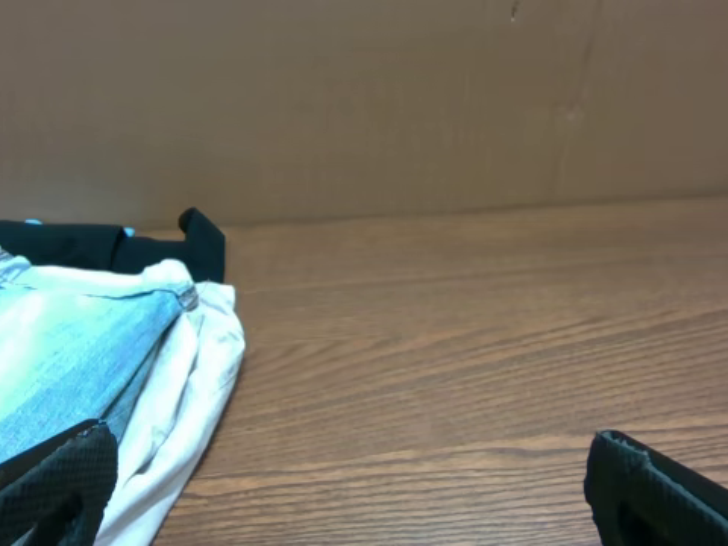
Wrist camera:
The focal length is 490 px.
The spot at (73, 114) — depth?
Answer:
About 515 millimetres.
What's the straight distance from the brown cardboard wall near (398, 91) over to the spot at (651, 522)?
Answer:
About 532 millimetres.
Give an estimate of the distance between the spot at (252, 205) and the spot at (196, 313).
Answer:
About 238 millimetres.
